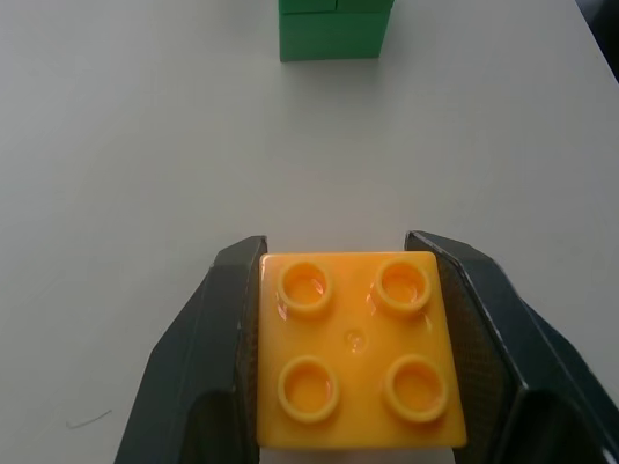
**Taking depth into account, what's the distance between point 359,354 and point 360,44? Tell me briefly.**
9.8 centimetres

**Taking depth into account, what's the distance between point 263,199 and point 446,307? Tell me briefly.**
5.5 centimetres

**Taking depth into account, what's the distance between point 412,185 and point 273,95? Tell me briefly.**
4.7 centimetres

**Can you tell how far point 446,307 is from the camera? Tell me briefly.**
That's 8.2 centimetres.

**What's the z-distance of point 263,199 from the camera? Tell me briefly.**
I'd say 11.8 centimetres.

